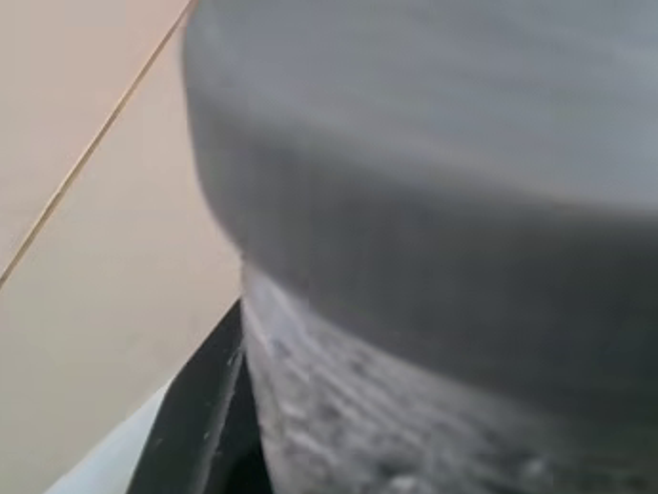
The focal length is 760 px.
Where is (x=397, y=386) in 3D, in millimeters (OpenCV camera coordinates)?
(5, 11, 58)

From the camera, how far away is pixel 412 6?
60 mm

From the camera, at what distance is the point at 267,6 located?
0.062m

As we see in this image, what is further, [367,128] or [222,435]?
[222,435]

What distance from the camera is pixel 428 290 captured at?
0.051m

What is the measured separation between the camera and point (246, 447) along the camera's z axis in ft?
0.232

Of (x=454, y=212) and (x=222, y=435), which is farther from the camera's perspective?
(x=222, y=435)

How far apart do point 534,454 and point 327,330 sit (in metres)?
0.018

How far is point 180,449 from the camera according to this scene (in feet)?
0.231

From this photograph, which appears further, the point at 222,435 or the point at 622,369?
the point at 222,435

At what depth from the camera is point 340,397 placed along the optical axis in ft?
0.205

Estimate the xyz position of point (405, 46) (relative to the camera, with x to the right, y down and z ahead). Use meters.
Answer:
(0.006, -0.015, 0.055)

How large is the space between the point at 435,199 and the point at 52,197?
41.5 cm

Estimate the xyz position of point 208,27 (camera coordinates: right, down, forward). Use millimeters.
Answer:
(-10, -18, 61)

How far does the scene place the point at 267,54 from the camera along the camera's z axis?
2.21 inches

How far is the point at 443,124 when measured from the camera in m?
0.049

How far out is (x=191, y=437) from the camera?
0.233 ft

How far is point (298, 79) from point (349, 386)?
0.081 ft
